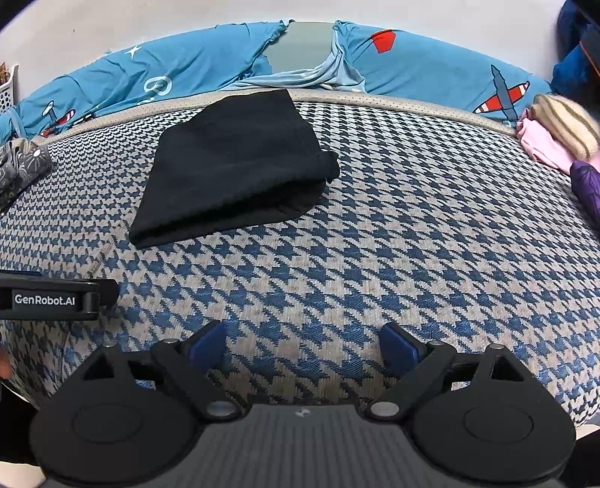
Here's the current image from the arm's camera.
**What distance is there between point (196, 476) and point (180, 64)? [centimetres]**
65.2cm

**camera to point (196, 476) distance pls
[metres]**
0.035m

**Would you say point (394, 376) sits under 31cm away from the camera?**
yep

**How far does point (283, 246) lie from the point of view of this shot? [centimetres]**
21.5cm

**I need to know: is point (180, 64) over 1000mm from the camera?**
nope

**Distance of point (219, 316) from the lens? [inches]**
6.7in

